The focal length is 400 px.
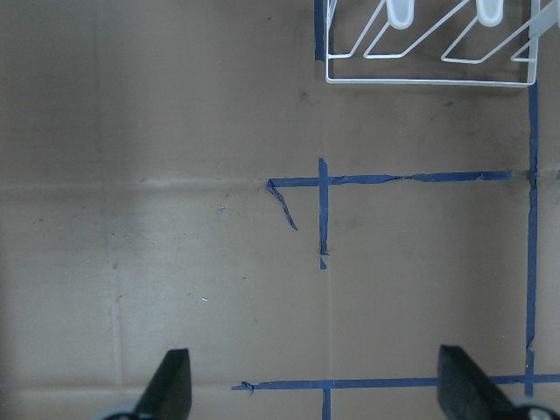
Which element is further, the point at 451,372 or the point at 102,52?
the point at 102,52

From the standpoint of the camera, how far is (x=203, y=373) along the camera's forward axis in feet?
1.580

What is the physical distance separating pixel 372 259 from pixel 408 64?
22.4 cm

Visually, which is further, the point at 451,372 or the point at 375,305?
the point at 375,305

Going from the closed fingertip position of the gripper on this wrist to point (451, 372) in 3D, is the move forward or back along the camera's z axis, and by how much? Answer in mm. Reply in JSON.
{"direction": "back", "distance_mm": 25}

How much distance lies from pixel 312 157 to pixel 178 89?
0.170m

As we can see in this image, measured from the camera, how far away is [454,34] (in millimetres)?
449

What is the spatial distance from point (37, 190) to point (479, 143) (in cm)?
51.0

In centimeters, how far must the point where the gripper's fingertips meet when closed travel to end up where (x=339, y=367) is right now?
34.8

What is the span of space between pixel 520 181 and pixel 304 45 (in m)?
0.290

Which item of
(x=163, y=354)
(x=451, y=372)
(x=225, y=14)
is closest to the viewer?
(x=451, y=372)

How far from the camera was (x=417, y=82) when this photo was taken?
0.453 metres

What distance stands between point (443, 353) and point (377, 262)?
0.331m

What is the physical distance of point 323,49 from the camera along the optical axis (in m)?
0.453

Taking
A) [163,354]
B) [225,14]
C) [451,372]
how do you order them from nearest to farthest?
[451,372] → [225,14] → [163,354]

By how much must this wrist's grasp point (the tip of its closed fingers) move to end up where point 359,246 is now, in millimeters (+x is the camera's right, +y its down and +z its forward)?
(75, -15, 309)

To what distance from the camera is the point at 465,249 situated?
46.7cm

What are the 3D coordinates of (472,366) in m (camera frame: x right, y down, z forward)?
(0.060, 0.050, 0.128)

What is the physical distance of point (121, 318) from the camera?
0.478m

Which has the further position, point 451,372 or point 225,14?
point 225,14

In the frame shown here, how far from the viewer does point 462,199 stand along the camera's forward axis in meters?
0.463

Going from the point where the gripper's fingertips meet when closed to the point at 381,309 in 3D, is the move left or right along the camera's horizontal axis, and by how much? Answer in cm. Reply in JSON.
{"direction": "right", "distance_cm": 10.3}

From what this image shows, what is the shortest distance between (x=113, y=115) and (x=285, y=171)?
0.206 m

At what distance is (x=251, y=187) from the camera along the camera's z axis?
46.5cm

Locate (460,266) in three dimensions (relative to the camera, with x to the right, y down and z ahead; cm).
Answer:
(20.4, 6.8, 46.9)

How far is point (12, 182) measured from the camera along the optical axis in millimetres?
468

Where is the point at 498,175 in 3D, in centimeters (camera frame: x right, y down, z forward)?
(24.3, -3.7, 46.0)
